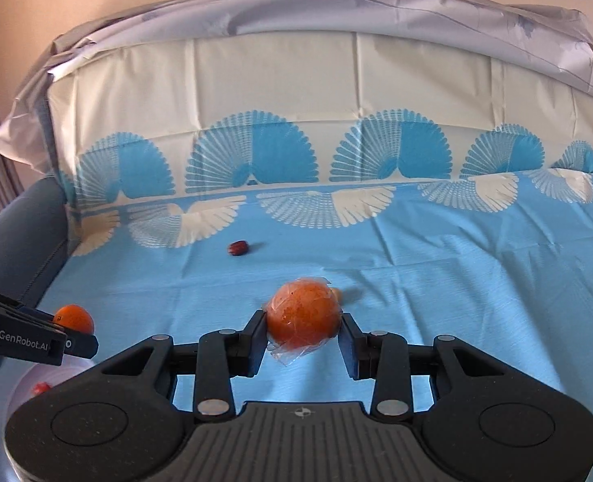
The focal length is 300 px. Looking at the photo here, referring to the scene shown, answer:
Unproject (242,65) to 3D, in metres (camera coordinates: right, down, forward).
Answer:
(-0.106, -0.338, 0.511)

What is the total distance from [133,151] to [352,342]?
2.074 feet

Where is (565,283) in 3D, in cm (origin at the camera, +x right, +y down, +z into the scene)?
(40.8, 6.1, 32.3)

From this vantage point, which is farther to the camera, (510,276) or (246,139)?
(246,139)

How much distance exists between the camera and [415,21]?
1.478ft

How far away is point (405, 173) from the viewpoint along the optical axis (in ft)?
1.983

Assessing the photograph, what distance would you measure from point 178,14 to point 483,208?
0.698 metres

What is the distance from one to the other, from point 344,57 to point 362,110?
11.2 cm

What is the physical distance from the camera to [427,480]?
35 millimetres

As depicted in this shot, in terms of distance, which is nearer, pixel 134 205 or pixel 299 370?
pixel 299 370

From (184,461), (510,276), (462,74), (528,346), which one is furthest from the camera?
(462,74)

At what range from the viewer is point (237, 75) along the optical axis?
0.519m

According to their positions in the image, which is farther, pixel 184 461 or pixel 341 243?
pixel 341 243

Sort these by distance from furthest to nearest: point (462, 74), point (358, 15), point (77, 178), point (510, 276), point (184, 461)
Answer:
point (77, 178)
point (462, 74)
point (358, 15)
point (510, 276)
point (184, 461)

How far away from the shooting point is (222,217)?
57.1cm

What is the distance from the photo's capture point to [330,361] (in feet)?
1.008

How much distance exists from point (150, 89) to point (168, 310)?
0.442 m

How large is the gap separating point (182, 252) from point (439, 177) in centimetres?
54.4

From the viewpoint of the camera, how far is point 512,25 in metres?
0.436

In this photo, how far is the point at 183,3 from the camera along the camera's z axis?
46.5 cm

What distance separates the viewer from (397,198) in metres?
0.553

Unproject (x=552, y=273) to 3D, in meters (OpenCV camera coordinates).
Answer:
(0.394, 0.048, 0.344)

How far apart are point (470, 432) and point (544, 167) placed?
82.8 centimetres
